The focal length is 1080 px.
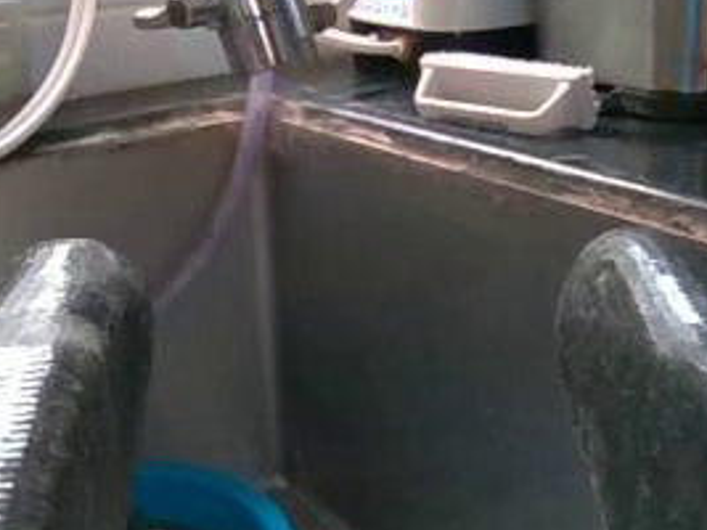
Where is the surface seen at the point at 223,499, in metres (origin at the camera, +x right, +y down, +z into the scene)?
(-0.062, 0.111, 0.503)

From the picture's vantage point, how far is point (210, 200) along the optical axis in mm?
532

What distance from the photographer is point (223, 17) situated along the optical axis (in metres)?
0.356

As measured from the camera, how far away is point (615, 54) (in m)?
0.449

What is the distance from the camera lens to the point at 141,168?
506 mm

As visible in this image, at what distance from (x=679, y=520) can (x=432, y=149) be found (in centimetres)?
36.4

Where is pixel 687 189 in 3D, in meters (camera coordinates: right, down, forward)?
(0.107, -0.025, 0.349)

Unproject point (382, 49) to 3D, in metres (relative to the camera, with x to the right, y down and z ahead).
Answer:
(0.014, -0.108, 0.529)

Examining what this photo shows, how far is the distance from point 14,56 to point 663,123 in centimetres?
29.4

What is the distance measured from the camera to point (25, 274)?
9.3 centimetres

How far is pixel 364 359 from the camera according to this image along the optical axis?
49.9 cm

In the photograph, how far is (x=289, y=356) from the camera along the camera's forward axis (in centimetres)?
55.8

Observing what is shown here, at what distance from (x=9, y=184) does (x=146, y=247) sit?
77mm

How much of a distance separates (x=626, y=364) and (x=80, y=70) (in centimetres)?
47.9

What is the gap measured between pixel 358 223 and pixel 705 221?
183mm

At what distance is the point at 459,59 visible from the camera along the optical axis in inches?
18.15

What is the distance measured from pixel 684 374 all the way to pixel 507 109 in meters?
0.359

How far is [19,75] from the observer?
493mm
